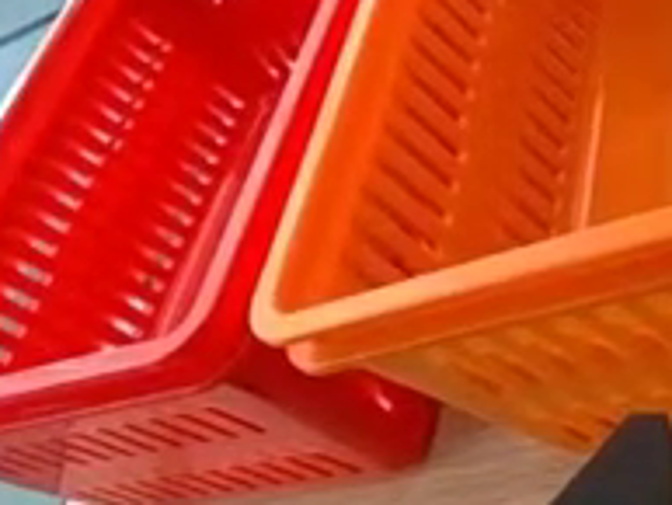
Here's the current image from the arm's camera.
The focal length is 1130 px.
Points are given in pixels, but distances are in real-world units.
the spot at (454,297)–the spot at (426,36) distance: 7.9 cm
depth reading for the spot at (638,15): 25.5 cm
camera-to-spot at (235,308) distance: 19.1 cm
